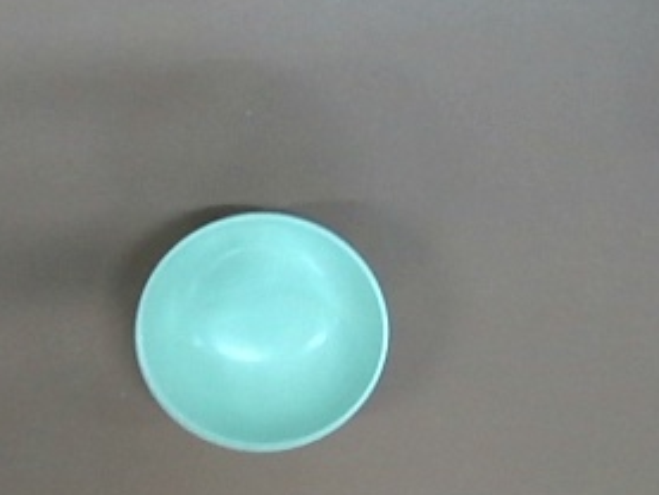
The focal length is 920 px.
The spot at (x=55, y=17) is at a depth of 0.480m.
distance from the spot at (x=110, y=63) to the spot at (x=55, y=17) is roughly 0.038m
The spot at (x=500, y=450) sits 0.573m from the camera.
